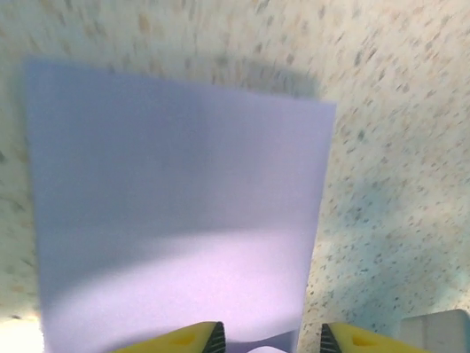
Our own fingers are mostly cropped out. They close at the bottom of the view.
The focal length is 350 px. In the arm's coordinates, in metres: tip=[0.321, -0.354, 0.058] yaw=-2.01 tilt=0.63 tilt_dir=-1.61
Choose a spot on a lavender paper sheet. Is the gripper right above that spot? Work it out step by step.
Lavender paper sheet: at (177, 191)
Going straight down, the gripper lands at: (205, 279)
Offset right in the image ≈ -0.009 m
Offset up in the image ≈ 0.035 m
Image right, in the arm's axes = (cos(yaw), sin(yaw)) = (cos(-2.01), sin(-2.01)) = (-0.425, -0.905)
Image up, in the arm's axes = (-sin(yaw), cos(yaw)) = (0.905, -0.425)
Move = offset right * image right + offset up * image up = -0.009 * (-0.425, -0.905) + 0.035 * (0.905, -0.425) = (0.036, -0.007) m
Goal = tip + move = (0.321, -0.354) + (0.036, -0.007) = (0.357, -0.361) m
Distance to move = sqrt(0.036^2 + (-0.007)^2) = 0.037 m
Lined up (within 0.02 m)? 0.037 >= 0.02, so no
